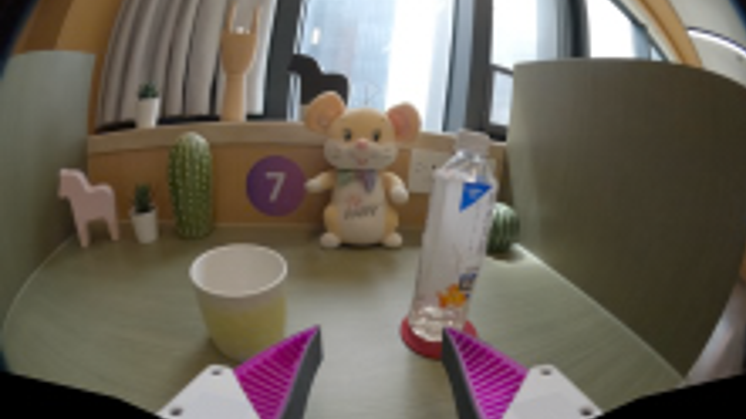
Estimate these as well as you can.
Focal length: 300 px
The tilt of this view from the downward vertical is 72 deg.
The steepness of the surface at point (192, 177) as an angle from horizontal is 90 deg.
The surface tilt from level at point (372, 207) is 75 deg.
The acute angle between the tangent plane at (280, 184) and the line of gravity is 0 deg.
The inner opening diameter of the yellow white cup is 8.7 centimeters.
